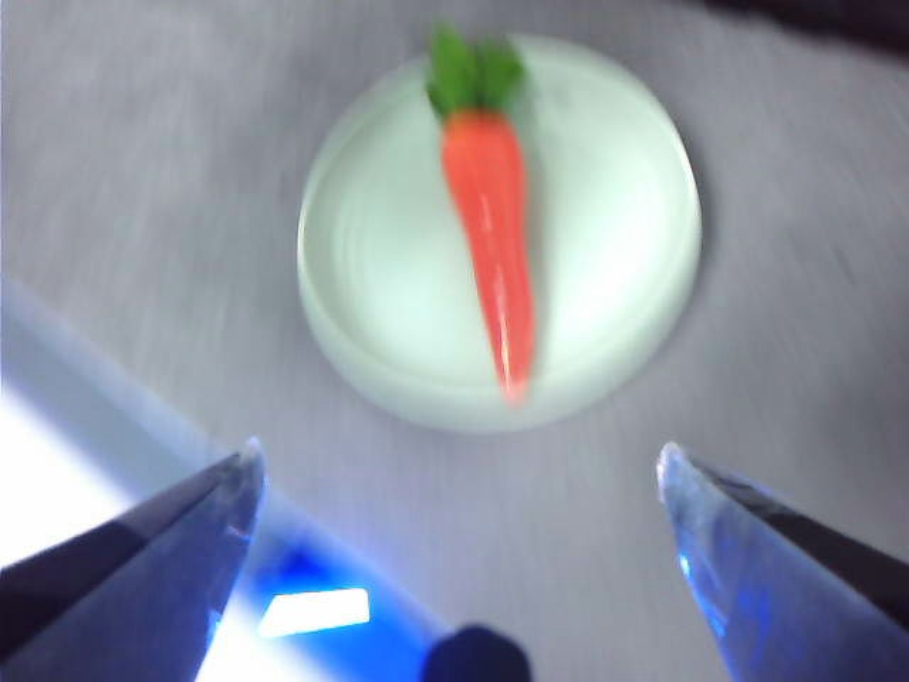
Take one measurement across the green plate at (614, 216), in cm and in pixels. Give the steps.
Physical size ≈ 20.5 cm
Edge pixels: (300, 285), (695, 189)
Apparent size = √((695 − 300)² + (285 − 189)²) = 406 px
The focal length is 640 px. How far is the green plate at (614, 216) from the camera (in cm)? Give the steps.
Distance = focal length × physical size / apparent size = 640 × 20.5 / 406 = 32.3 cm
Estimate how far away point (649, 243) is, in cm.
30.9
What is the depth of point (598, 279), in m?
0.317
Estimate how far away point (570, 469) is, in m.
0.303
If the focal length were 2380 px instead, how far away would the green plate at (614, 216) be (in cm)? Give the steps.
Distance = focal length × physical size / apparent size = 2380 × 20.5 / 406 = 120.2 cm
